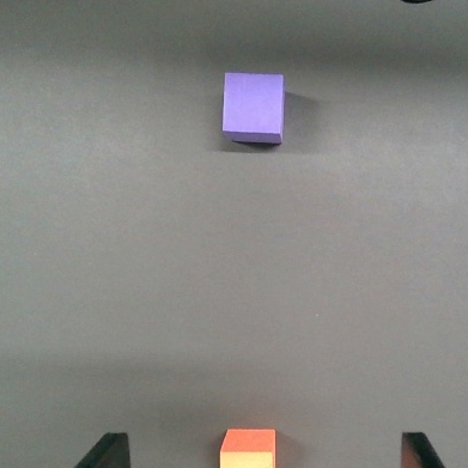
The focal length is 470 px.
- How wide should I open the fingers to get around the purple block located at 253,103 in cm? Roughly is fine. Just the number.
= 6
